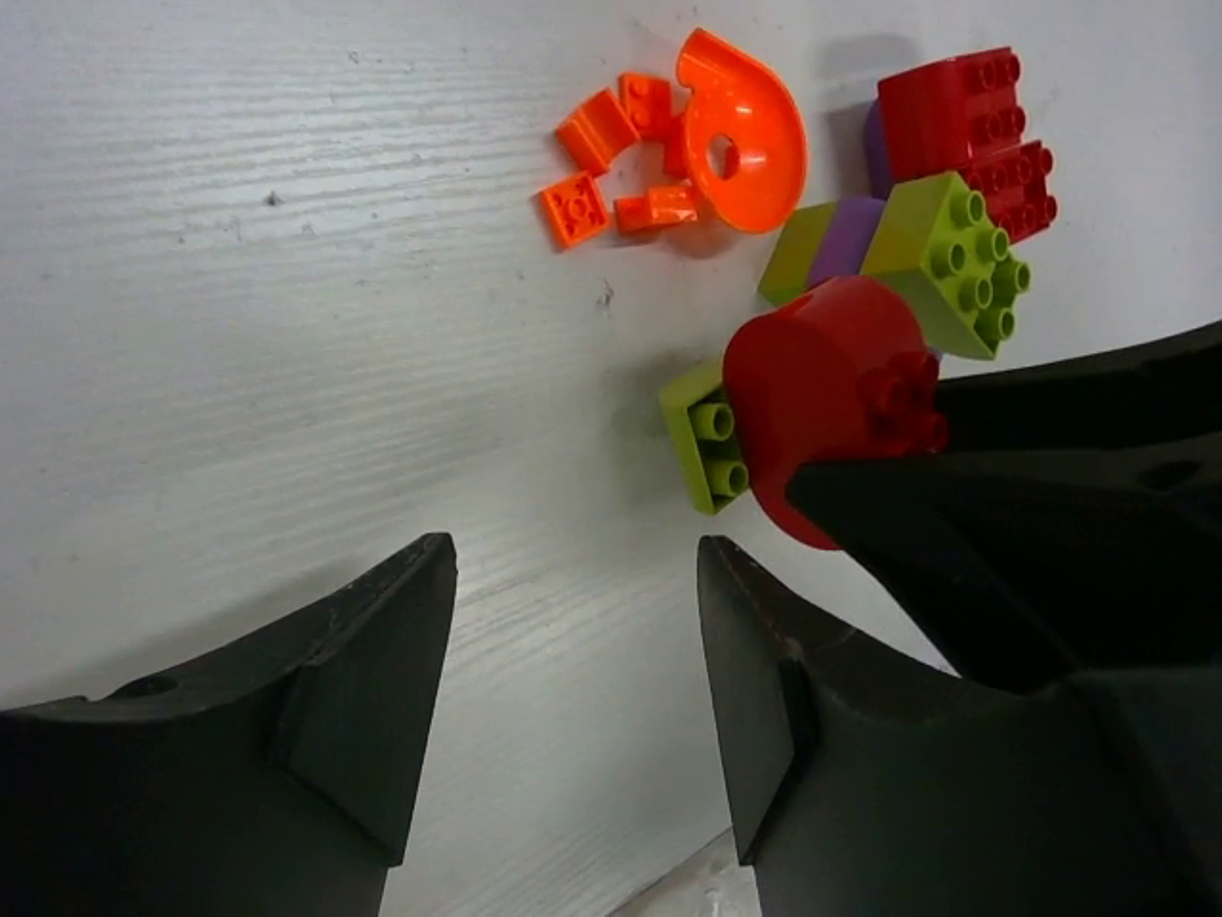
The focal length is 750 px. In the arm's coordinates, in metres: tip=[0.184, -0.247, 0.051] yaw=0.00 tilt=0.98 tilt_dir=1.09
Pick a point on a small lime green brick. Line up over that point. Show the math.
Small lime green brick: at (787, 272)
Spot straight below the gripper: (479, 524)
Offset right in the picture ≈ 0.101 m
Offset up in the picture ≈ 0.073 m
Picture right, in the arm's axes = (cos(yaw), sin(yaw)) = (cos(0.00), sin(0.00)) = (1.000, 0.000)
Picture up, in the arm's axes = (-sin(yaw), cos(yaw)) = (0.000, 1.000)
Move = offset right × picture right + offset up × picture up = 0.101 × (1.000, 0.000) + 0.073 × (0.000, 1.000) = (0.101, 0.073) m
Target = tip + move = (0.184, -0.247) + (0.101, 0.073) = (0.285, -0.174) m
Distance to move = √(0.101² + 0.073²) = 0.125 m
Lined up before moving (within 0.02 m)? 0.125 ≥ 0.02, so no
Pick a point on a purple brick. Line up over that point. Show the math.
Purple brick: at (854, 220)
Spot straight below the gripper: (479, 524)
Offset right in the picture ≈ 0.108 m
Offset up in the picture ≈ 0.085 m
Picture right, in the arm's axes = (cos(yaw), sin(yaw)) = (cos(0.00), sin(0.00)) = (1.000, 0.000)
Picture up, in the arm's axes = (-sin(yaw), cos(yaw)) = (0.000, 1.000)
Move = offset right × picture right + offset up × picture up = 0.108 × (1.000, 0.000) + 0.085 × (0.000, 1.000) = (0.108, 0.085) m
Target = tip + move = (0.184, -0.247) + (0.108, 0.085) = (0.292, -0.162) m
Distance to move = √(0.108² + 0.085²) = 0.137 m
Lined up before moving (within 0.02 m)? 0.137 ≥ 0.02, so no
